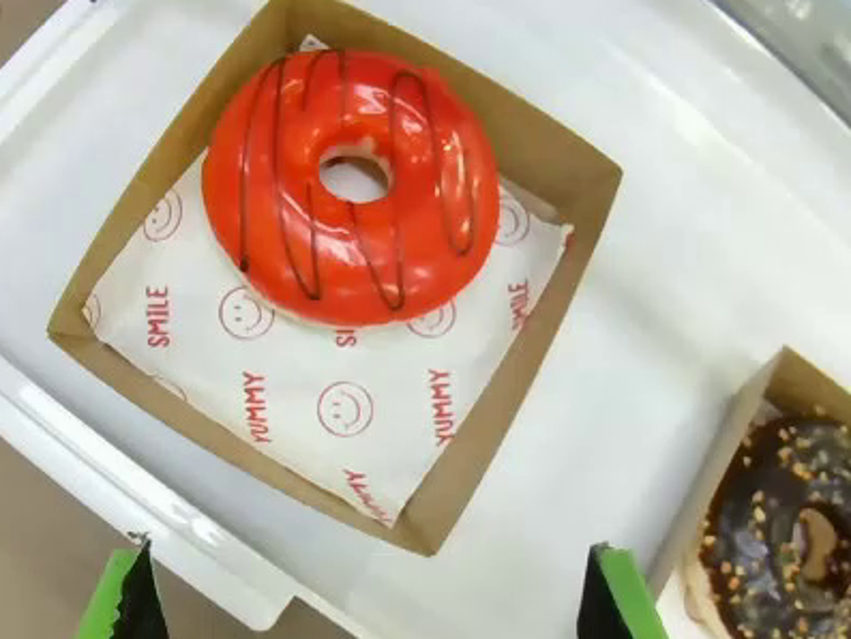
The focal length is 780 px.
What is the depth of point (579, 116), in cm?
27.7
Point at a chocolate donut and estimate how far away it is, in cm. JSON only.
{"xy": [794, 560], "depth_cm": 22.6}
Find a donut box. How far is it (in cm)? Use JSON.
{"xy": [789, 387], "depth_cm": 24.9}
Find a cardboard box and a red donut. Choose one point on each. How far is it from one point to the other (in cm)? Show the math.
Cardboard box: at (564, 179), depth ≈ 24.7 cm
Red donut: at (337, 260), depth ≈ 22.0 cm
Offset across the image ≈ 8.1 cm
Depth offset = 24.7 - 22.0 = 2.7 cm
Total distance = √(offset across the image² + depth offset²) = √(8.1² + 2.7²) = 8.5 cm
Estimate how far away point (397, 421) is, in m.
0.245
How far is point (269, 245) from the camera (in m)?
0.219
